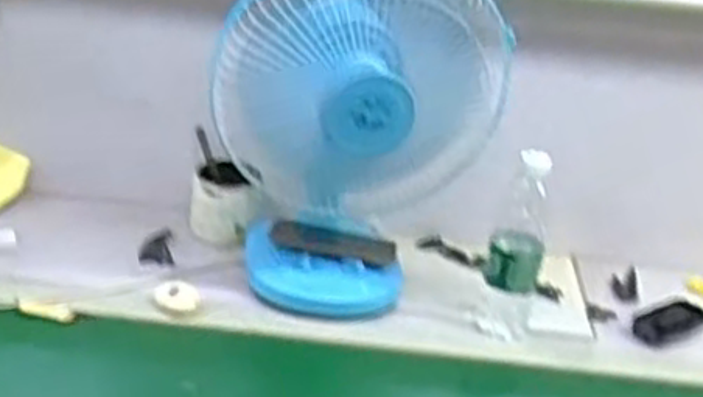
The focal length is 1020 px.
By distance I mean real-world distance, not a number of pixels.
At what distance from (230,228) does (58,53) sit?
1.092ft

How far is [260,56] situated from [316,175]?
187 millimetres

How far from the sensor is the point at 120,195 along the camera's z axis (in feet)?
4.650

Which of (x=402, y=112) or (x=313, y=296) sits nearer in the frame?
(x=402, y=112)

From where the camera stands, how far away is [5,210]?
1385 millimetres

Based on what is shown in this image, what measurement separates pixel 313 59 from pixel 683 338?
0.573 metres

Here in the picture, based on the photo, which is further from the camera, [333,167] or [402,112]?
[333,167]

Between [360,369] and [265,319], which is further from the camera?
[360,369]

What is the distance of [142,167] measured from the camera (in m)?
1.410

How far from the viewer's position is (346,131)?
109.6 cm

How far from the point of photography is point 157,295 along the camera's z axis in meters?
1.198

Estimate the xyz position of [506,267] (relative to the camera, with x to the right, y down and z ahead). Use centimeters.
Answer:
(18.2, 8.2, 123.3)

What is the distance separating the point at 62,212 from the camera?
1.412 metres

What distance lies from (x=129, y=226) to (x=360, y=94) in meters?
0.496

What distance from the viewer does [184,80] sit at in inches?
53.89

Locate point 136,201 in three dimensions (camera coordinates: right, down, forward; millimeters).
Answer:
(-307, 4, 1420)

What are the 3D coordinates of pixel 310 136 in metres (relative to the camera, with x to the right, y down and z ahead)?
(-0.051, -0.074, 1.210)

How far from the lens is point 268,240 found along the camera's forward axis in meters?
1.280

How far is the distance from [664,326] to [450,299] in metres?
0.260

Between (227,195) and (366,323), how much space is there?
255 millimetres

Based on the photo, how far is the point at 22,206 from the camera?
1398 millimetres
